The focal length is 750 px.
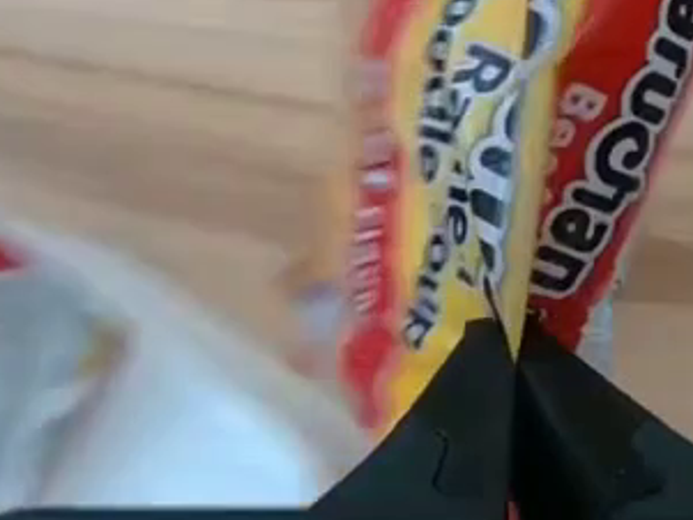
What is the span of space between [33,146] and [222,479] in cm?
15.7

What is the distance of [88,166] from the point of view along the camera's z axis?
0.31 meters

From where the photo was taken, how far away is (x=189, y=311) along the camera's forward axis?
0.922 feet

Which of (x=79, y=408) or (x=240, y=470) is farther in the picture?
(x=79, y=408)

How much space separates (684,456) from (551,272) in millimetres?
42

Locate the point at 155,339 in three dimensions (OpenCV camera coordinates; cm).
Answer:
(-6.9, 2.9, 28.7)

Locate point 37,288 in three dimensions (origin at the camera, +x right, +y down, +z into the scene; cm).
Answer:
(-12.0, 1.1, 31.3)

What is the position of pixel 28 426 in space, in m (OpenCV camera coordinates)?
(-0.121, 0.064, 0.309)

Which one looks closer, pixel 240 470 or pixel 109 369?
pixel 240 470

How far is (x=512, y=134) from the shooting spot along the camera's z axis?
9.6 cm

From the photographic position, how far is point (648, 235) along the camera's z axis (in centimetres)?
21.3

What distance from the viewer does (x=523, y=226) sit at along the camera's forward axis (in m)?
0.10

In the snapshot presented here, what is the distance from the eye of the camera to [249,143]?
0.28 m

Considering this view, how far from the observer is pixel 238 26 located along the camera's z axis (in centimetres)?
28.2

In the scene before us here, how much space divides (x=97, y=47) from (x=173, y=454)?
16.2cm

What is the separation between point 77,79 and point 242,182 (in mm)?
92

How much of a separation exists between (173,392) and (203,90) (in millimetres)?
111

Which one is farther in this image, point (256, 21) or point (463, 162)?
point (256, 21)

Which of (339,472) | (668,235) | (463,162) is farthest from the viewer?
(339,472)

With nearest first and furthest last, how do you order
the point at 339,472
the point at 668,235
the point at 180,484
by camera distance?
the point at 668,235 → the point at 339,472 → the point at 180,484

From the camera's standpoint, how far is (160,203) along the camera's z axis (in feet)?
0.95

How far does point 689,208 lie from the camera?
20.9 centimetres

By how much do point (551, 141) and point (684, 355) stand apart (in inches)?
5.42
